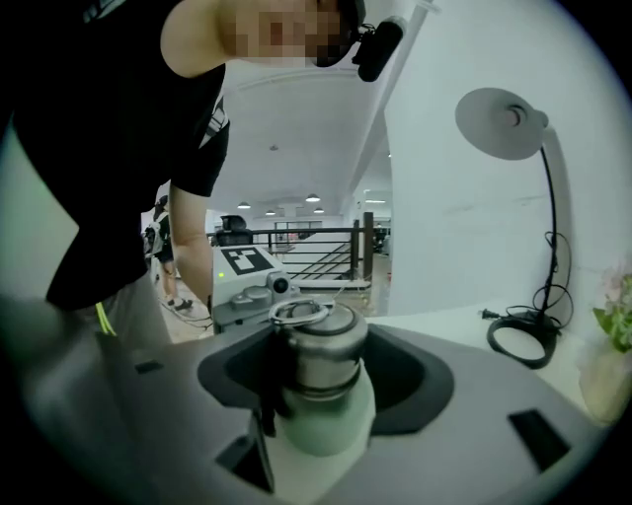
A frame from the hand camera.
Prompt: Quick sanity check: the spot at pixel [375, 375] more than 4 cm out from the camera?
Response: yes

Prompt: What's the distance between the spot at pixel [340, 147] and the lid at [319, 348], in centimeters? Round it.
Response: 358 cm

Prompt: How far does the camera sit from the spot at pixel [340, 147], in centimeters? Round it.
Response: 280 cm

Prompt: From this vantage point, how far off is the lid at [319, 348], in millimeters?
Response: 80 mm

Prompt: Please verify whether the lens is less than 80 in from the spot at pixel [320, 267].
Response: no

